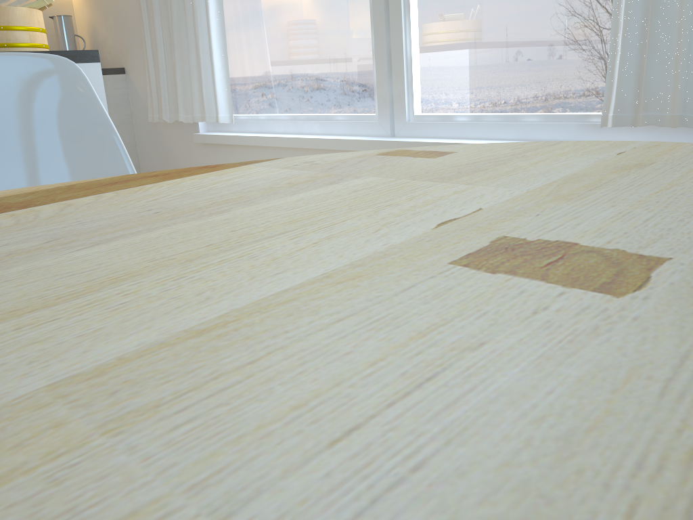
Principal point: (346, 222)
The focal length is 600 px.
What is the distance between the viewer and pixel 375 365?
0.70ft

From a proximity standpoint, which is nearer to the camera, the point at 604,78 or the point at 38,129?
the point at 38,129

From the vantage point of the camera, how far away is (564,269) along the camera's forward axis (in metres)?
0.30

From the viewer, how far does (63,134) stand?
42.6 inches

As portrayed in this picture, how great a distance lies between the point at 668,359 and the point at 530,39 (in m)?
2.09

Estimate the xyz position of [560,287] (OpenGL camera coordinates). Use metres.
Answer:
(0.10, -0.03, -0.27)

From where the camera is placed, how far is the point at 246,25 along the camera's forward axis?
122 inches

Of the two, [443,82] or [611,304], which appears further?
[443,82]

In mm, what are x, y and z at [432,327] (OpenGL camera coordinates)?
(34, -42, -241)

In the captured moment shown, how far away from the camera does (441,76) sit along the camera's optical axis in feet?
7.81

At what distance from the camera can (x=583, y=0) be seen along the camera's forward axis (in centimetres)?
196

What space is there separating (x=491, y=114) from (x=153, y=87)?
213 centimetres

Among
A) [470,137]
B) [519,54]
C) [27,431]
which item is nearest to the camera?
[27,431]

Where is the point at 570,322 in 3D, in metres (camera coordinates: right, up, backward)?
(0.09, -0.04, -0.24)

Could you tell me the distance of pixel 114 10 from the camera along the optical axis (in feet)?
12.4

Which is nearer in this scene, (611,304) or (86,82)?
(611,304)

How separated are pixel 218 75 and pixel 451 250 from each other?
2.93m

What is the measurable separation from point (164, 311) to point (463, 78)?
219 centimetres

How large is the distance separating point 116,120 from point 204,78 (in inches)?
41.6

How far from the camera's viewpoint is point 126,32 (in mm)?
3737

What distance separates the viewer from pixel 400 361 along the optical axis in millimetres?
214

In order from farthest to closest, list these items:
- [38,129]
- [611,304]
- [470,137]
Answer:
1. [470,137]
2. [38,129]
3. [611,304]

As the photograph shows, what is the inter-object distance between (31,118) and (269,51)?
6.84 ft
